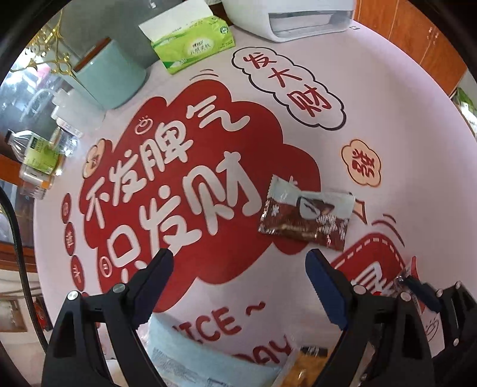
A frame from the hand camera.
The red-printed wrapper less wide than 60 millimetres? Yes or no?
Yes.
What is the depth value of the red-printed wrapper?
146 millimetres.
